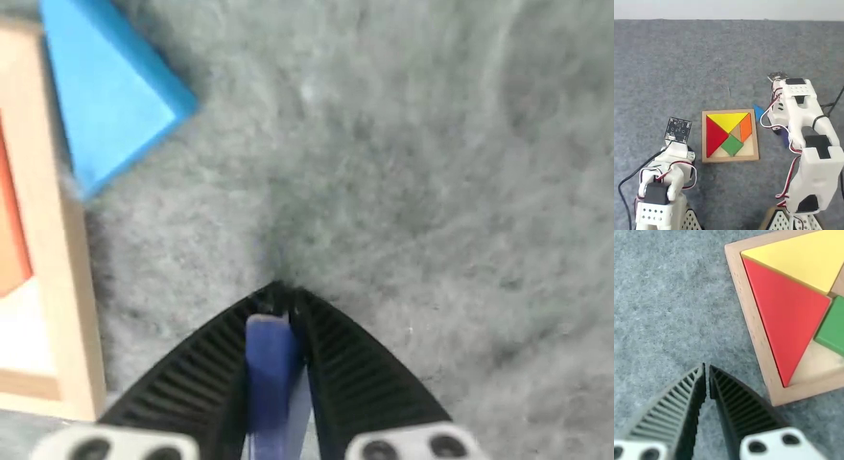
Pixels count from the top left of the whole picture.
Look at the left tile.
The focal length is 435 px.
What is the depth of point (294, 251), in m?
0.109
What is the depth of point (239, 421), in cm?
9.2
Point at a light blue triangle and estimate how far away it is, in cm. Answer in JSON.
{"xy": [106, 90], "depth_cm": 8.0}
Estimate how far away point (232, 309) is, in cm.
10.8
